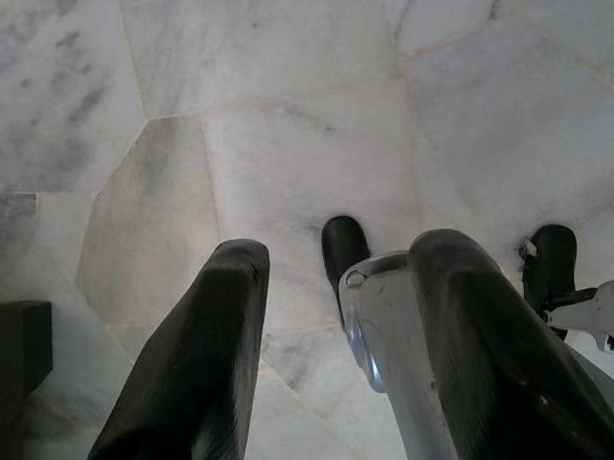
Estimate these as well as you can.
<question>Could you work out the distance between the surface at (434, 366) and the surface at (298, 288)? Round it.</question>
<answer>about 56 cm</answer>
<question>Which is farther out, the surface at (328, 259) or the surface at (434, 366)?</question>
<answer>the surface at (328, 259)</answer>
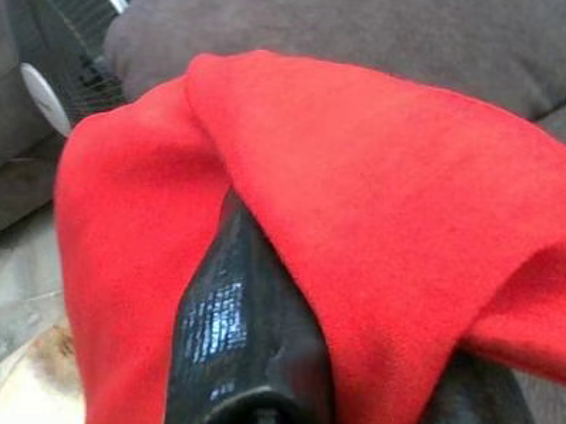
<question>Could you work out the distance between the surface at (14, 142) and the surface at (447, 225)? Round it.</question>
<answer>about 94 cm</answer>
<question>Which is farther out, the surface at (447, 225) or the surface at (14, 142)?</question>
<answer>the surface at (14, 142)</answer>
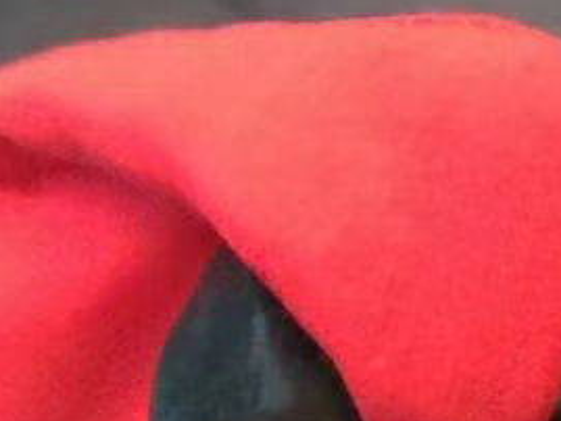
<question>Could you work out the distance between the surface at (44, 199) and the surface at (320, 113)? Round it.</question>
<answer>about 5 cm</answer>
<question>Which is farther out, the surface at (26, 203) or the surface at (320, 113)?</question>
<answer>the surface at (26, 203)</answer>
